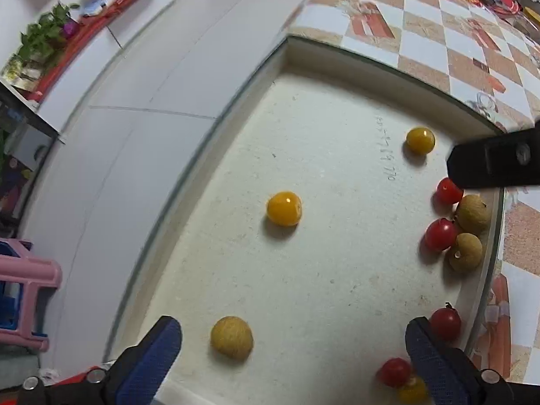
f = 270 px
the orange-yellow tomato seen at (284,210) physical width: 2 cm.
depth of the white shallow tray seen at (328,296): 17 cm.
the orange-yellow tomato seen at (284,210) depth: 16 cm.
